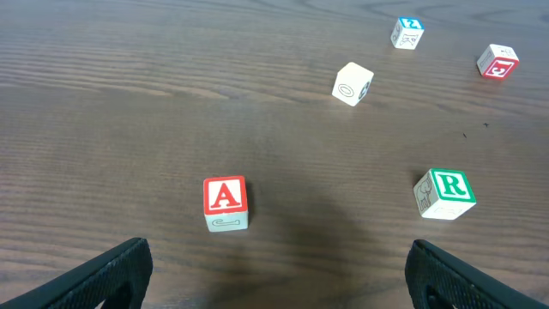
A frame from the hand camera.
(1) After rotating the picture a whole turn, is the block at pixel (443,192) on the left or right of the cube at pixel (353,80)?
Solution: Right.
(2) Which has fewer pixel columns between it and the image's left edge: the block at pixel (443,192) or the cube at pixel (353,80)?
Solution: The cube.
